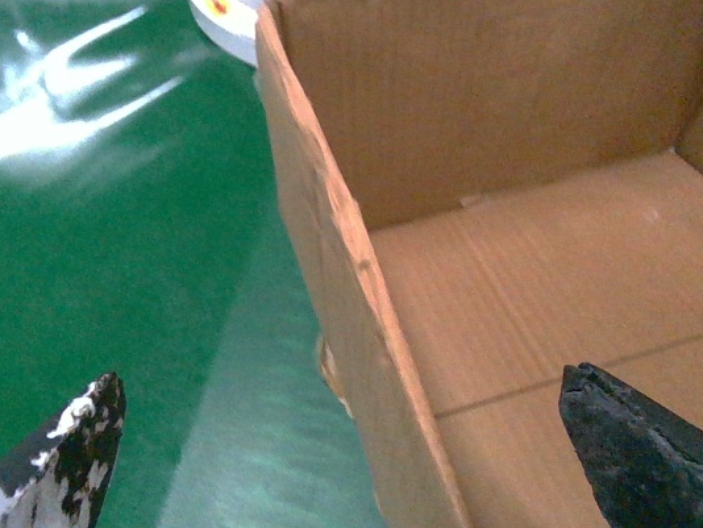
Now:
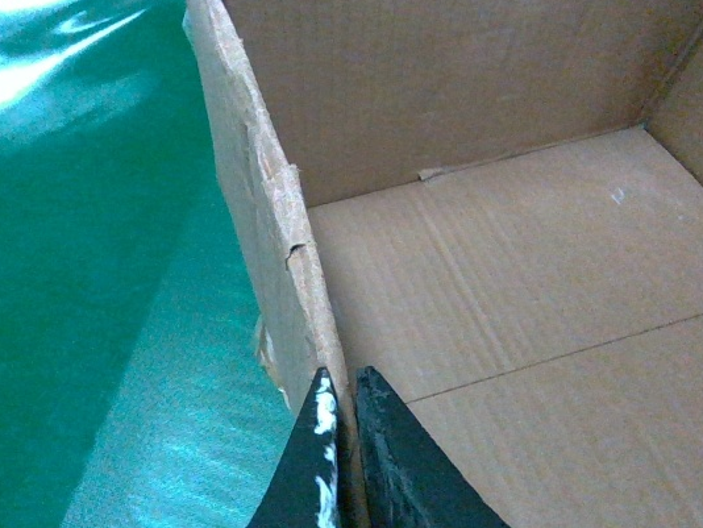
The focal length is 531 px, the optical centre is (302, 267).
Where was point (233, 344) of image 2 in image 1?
[297, 362]
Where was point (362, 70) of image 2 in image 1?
[406, 113]
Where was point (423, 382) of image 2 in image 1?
[473, 391]
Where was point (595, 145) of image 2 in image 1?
[623, 165]
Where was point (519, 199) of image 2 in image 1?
[555, 219]
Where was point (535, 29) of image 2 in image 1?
[558, 67]
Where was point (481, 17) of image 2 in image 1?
[509, 61]
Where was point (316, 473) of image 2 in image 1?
on the gripper
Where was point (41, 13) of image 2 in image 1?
[101, 79]
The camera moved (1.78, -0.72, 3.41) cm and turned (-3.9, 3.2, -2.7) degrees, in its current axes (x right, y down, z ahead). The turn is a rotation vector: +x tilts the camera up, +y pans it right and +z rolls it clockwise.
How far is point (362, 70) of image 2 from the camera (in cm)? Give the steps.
In image 1: (406, 113)
Lens distortion: small
With the camera's turn undone = (406, 113) rotated by (3.9, -3.2, 2.7) degrees = (386, 79)
Disparity in x = 386 - 362 = 24 px
Pixels from centre = 386 - 302 = 84 px
Depth = (focal length * move right - pixels from centre * move ahead) / disparity = (531 * 1.78 - 84 * 3.41) / 24 = (945.18 - 286.44) / 24 = 658.74 / 24 = 27.4 cm
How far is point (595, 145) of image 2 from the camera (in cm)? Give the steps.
In image 1: (623, 165)
Lens distortion: small
With the camera's turn undone = (623, 165) rotated by (3.9, -3.2, 2.7) degrees = (593, 145)
Disparity in x = 593 - 595 = -2 px, too small to triangulate
Estimated depth ≈ 37.4 cm
